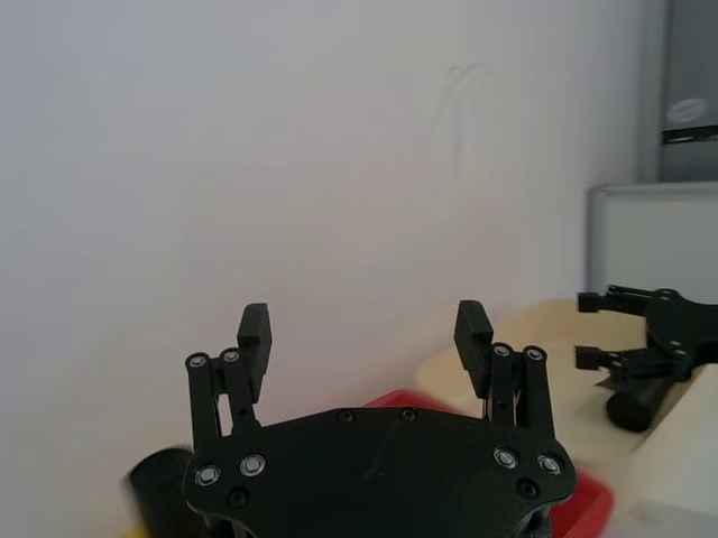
depth of the spot at (597, 407)
Tell me briefly.

Maybe 55.1 centimetres.

Determine the additional camera distance of the spot at (683, 84) over the spot at (454, 132). Tell me briefly.

The spot at (683, 84) is farther by 31.4 centimetres.

I'd like the distance from the camera to the spot at (19, 74). Tell me briefly.

About 32.2 centimetres from the camera.

